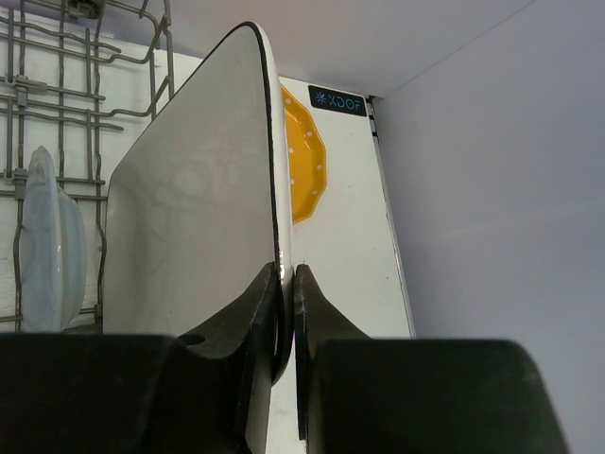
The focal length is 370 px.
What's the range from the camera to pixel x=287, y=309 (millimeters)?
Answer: approximately 95 millimeters
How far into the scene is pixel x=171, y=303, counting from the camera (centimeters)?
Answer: approximately 22.0 centimeters
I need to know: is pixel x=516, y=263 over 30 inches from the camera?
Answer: no
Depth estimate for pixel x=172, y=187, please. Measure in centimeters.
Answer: approximately 22.5 centimeters
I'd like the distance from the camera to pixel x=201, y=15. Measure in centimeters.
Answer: approximately 37.8 centimeters
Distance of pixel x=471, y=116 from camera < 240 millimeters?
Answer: no
